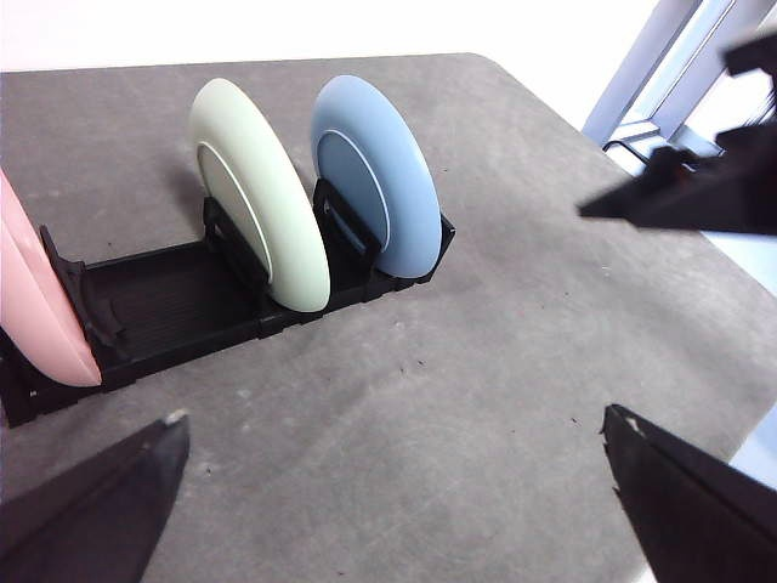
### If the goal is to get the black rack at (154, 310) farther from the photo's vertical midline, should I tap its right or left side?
right

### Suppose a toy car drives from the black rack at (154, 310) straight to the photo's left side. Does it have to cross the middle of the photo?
no

